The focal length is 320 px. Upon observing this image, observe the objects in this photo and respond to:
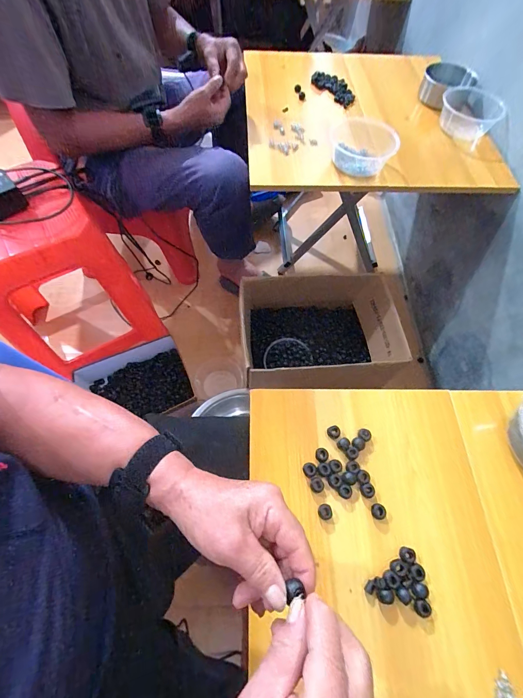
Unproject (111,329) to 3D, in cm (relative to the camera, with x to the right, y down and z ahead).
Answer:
(-57.0, -7.6, 121.9)

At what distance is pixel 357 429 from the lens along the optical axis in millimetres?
446

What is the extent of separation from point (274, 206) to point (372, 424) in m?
1.15

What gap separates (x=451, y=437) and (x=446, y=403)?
1.88 inches

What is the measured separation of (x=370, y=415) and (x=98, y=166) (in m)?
0.87

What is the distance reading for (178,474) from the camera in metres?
0.27

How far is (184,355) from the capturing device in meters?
1.14

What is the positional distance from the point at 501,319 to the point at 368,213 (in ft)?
2.62

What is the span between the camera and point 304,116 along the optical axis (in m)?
0.86

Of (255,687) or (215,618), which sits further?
(215,618)

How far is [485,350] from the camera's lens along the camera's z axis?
813mm

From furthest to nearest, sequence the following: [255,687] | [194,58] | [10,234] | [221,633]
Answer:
[194,58] > [10,234] > [221,633] > [255,687]

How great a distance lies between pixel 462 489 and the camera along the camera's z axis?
0.41m

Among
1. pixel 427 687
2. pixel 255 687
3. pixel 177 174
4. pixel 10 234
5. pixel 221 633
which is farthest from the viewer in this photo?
pixel 177 174

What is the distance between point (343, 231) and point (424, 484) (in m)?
1.15

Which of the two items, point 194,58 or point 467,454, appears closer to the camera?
point 467,454

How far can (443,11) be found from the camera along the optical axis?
1130 mm

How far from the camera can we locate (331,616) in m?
0.21

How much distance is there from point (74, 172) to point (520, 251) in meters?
1.09

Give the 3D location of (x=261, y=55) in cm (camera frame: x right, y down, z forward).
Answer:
(0.1, -89.2, 97.4)

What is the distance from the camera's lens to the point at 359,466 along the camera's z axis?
41.8cm

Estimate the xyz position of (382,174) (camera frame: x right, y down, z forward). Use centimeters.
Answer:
(29.5, -42.3, 77.6)

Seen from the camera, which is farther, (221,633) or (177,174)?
(177,174)
